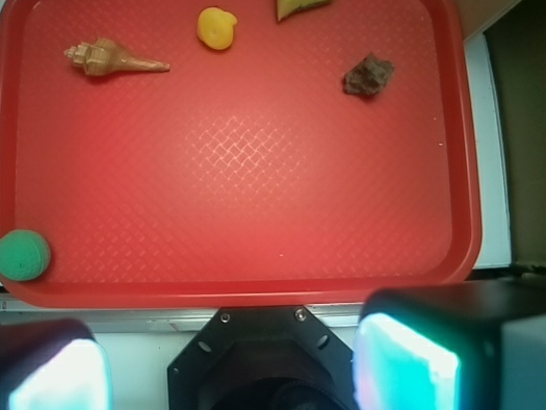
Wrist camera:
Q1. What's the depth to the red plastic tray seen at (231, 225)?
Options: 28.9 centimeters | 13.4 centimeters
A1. 28.9 centimeters

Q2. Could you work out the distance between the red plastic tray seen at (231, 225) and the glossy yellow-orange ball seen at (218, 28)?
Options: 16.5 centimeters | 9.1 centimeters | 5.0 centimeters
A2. 16.5 centimeters

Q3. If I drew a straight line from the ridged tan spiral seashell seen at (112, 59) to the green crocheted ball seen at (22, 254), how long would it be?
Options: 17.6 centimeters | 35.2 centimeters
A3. 17.6 centimeters

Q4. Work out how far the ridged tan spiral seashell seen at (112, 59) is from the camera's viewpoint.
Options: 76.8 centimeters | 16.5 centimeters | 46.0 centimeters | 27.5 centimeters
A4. 27.5 centimeters

